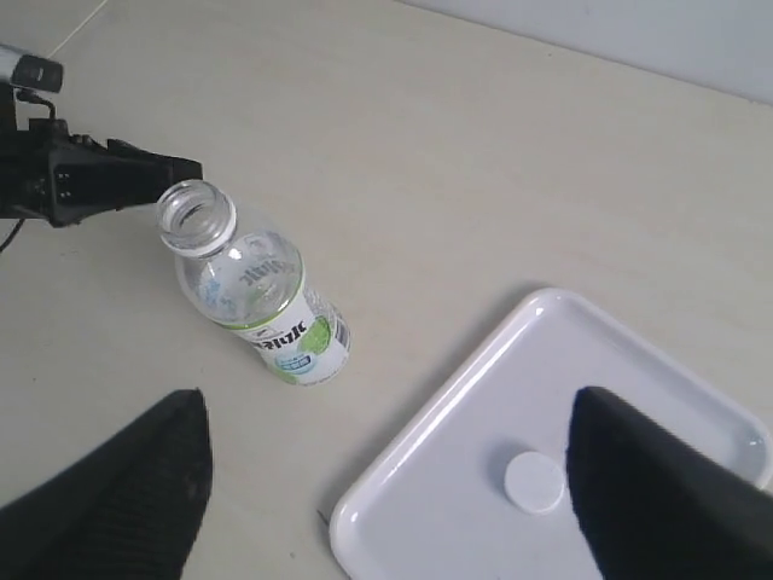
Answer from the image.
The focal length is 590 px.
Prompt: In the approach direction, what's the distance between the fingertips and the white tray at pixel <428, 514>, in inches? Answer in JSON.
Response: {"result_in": 9.3}

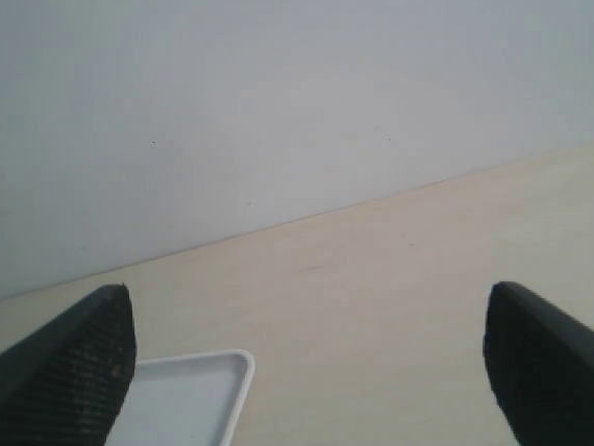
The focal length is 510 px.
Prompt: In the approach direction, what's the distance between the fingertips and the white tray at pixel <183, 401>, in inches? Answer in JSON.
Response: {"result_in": 10.0}

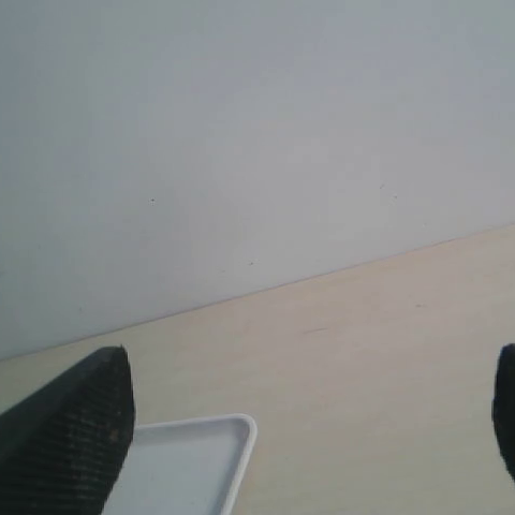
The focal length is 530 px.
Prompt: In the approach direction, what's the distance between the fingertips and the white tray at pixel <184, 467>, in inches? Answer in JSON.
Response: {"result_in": 10.0}

